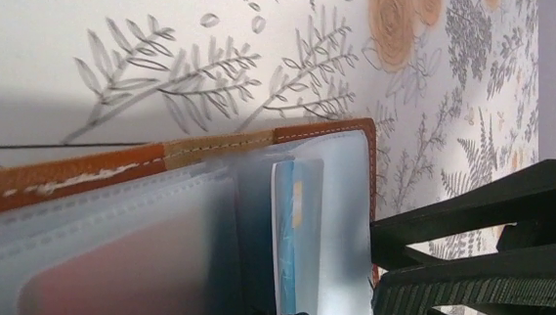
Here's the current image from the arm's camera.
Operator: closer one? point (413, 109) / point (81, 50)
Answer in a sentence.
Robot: Between point (413, 109) and point (81, 50), the lens is nearest to point (81, 50).
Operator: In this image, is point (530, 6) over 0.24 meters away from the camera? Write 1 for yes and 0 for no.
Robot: 1
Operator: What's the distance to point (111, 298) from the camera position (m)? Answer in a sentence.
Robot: From the lens, point (111, 298) is about 0.075 meters away.
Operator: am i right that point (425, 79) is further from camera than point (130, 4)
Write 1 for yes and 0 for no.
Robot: 1
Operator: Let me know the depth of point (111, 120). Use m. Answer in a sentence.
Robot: From the lens, point (111, 120) is about 0.082 meters away.
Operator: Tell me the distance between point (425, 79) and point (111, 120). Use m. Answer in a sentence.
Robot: The 3D distance between point (425, 79) and point (111, 120) comes to 0.158 meters.
